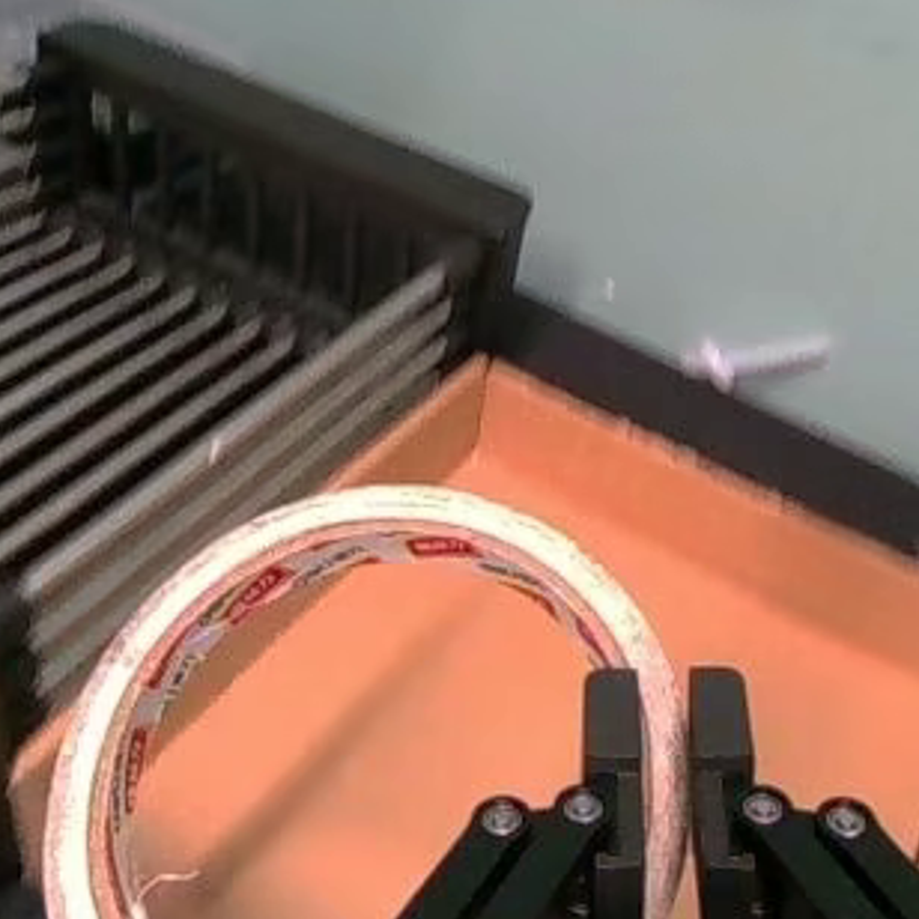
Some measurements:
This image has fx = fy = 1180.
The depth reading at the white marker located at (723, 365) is 19 inches.
